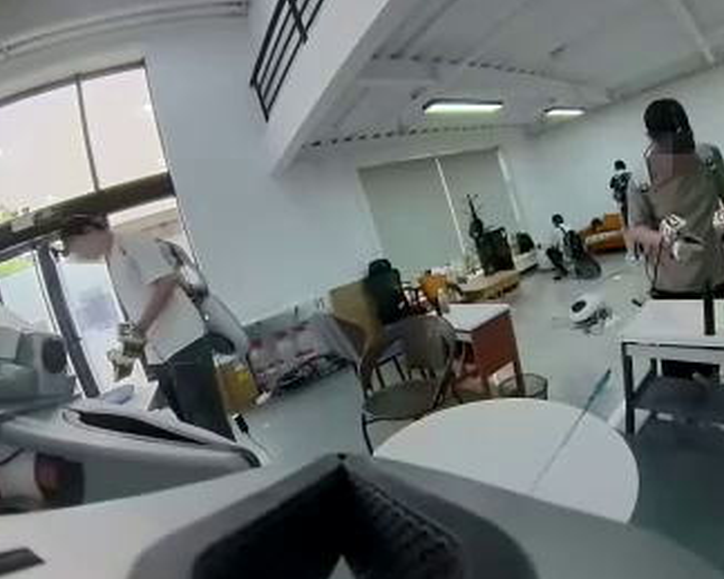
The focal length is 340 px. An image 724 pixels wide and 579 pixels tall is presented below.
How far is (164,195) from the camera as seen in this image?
391.2 cm

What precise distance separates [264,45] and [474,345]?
389.6 cm

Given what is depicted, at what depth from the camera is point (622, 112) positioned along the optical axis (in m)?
4.318

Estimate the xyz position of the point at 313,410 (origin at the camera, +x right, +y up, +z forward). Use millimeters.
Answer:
(-416, -1055, 2819)

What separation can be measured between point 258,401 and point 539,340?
2917 millimetres

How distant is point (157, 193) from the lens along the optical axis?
387.3cm

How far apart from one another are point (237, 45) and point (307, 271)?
337.7 cm

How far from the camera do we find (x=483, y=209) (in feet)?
18.728

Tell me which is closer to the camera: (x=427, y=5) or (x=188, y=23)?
(x=427, y=5)

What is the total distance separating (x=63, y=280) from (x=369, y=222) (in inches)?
164.45

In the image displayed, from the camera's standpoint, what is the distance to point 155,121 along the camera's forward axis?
374.2 cm

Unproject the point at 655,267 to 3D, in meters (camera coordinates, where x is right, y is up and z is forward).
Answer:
(1.490, 0.116, 1.403)

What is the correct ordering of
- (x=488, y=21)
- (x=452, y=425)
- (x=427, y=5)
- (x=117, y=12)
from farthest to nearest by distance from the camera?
(x=117, y=12) > (x=488, y=21) > (x=427, y=5) > (x=452, y=425)

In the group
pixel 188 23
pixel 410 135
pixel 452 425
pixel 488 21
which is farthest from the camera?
pixel 410 135

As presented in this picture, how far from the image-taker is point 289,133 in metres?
3.256

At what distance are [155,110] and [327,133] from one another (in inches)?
89.49

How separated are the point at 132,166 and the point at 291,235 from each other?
91.46 inches

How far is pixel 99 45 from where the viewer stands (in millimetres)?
3001

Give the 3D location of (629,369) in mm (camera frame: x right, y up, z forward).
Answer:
(1142, -340, 1209)

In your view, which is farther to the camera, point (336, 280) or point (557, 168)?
point (557, 168)

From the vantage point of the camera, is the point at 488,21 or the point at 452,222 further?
the point at 452,222

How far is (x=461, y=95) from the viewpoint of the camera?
3.813 metres

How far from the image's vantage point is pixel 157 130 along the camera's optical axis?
12.418 ft
